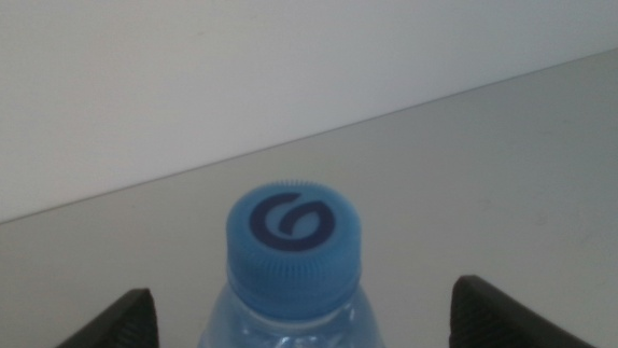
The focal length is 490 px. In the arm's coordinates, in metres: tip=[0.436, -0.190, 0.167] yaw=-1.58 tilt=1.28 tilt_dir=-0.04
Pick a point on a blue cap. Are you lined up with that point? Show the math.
Blue cap: pixel (294, 247)
Where the gripper would land if lowered straight down: below the image
Offset right in the image ≈ 0.008 m
Offset up in the image ≈ 0.168 m
Image right, in the arm's axes = (cos(yaw), sin(yaw)) = (cos(-1.58), sin(-1.58)) = (-0.009, -1.000)
Image up, in the arm's axes = (-sin(yaw), cos(yaw)) = (1.000, -0.009)
Move = offset right × image right + offset up × image up = 0.008 × (-0.009, -1.000) + 0.168 × (1.000, -0.009) = (0.168, -0.010) m
New position = tip + move = (0.436, -0.190) + (0.168, -0.010) = (0.604, -0.200) m
Distance to move = √(0.168² + (-0.010)²) = 0.168 m
Lined up (within 0.02 m)? 0.168 ≥ 0.02, so no
